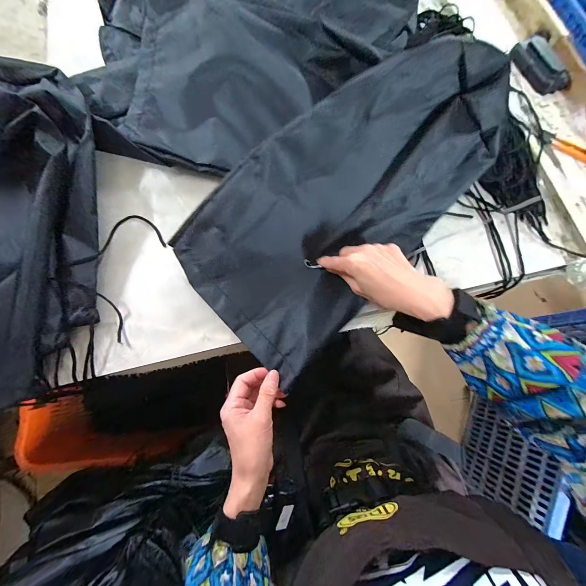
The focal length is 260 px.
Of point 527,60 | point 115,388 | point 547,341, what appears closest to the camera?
point 547,341

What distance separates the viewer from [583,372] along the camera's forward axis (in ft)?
0.784

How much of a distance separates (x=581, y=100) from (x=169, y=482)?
1.101 m

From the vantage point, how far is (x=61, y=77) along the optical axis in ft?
1.324

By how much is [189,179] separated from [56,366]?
33.0 centimetres

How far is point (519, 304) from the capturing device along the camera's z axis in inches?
44.14

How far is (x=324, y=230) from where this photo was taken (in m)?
0.370

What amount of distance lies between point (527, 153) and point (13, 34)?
1008 millimetres

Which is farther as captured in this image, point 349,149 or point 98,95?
point 98,95

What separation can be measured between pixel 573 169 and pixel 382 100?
1.153ft

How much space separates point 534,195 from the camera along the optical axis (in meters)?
0.400

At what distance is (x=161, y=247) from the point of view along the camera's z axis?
0.398 meters

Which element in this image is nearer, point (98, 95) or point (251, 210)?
point (251, 210)

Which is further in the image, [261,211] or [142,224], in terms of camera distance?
[142,224]

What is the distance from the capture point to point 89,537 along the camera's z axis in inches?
20.77

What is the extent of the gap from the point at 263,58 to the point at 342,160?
0.764 ft

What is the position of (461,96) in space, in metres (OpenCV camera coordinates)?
(0.192, -0.224, 0.294)

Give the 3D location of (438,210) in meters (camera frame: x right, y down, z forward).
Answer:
(0.205, -0.116, 0.363)

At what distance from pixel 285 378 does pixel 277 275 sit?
0.144m

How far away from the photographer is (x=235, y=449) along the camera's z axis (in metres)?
0.287

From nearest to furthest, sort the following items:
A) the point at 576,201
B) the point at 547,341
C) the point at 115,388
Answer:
1. the point at 547,341
2. the point at 576,201
3. the point at 115,388

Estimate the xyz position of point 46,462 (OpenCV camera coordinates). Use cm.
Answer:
(-65.4, 45.0, 68.3)

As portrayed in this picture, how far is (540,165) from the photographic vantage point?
0.410m
